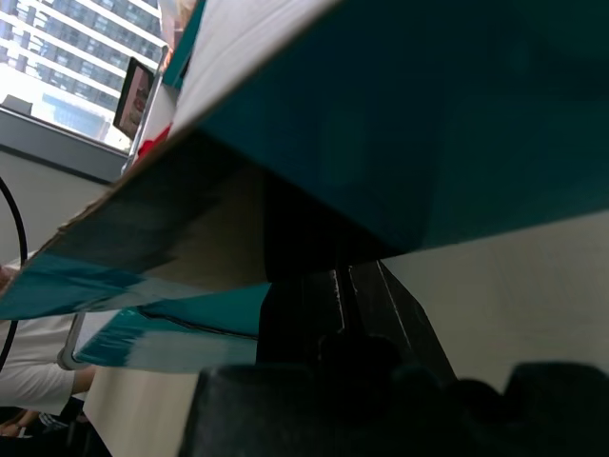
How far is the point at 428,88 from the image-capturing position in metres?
0.046

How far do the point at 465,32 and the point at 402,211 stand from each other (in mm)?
34

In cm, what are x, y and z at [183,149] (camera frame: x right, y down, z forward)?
(-1.8, -1.2, 5.8)

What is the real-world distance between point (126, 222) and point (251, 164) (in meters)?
0.037

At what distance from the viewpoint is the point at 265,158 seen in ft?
0.185

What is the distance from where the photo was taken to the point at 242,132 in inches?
2.07

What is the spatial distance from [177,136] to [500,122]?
47 millimetres

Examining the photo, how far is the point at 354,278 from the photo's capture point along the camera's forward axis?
0.248 feet

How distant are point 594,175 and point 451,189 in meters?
0.024

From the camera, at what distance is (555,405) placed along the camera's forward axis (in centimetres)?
4.9

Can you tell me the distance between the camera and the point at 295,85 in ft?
0.153

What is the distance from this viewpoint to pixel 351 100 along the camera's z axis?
4.8cm

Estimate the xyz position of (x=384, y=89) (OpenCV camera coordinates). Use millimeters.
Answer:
(11, -17, 47)

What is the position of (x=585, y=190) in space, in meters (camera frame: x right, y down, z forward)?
(0.051, -0.007, 0.066)

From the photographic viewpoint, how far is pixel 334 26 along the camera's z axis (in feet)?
0.138

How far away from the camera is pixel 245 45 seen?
0.179 feet
